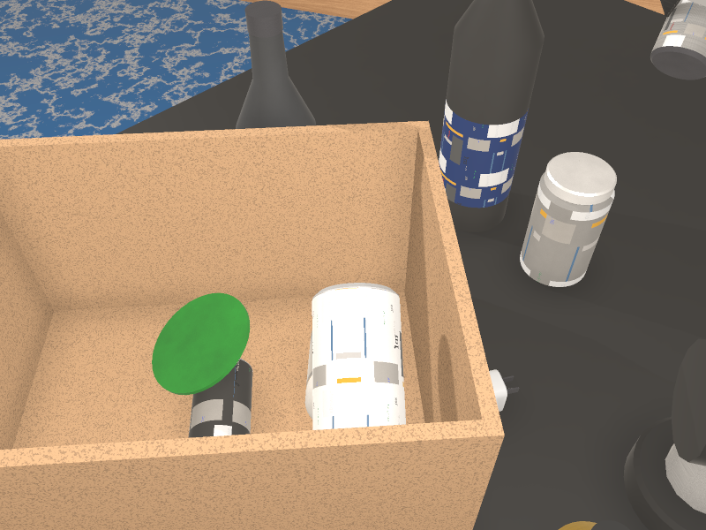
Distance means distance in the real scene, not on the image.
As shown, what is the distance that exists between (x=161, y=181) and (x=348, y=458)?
12.87 inches

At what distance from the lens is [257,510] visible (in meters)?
0.426

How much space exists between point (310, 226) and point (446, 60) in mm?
537

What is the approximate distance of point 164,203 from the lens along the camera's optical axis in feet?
2.004

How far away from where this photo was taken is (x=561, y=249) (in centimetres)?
68.6

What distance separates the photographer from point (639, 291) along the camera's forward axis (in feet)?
2.395

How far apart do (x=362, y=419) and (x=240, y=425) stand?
17.0 centimetres

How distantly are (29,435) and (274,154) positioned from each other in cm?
34.5

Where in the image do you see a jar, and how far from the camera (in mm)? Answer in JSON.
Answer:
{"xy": [567, 218], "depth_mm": 655}

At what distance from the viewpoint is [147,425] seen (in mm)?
619

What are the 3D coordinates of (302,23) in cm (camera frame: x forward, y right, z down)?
(291.9, -22.4, -106.4)

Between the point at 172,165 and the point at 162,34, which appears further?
the point at 162,34

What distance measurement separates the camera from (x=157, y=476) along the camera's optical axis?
1.254 feet

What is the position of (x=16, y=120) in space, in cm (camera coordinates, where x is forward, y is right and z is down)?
(243.9, -124.0, -53.2)

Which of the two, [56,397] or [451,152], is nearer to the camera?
[56,397]

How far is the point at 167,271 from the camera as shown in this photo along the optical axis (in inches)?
26.71

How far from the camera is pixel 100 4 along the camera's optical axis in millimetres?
3045

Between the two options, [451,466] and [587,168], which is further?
[587,168]

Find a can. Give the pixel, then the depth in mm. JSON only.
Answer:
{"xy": [356, 357], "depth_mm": 453}
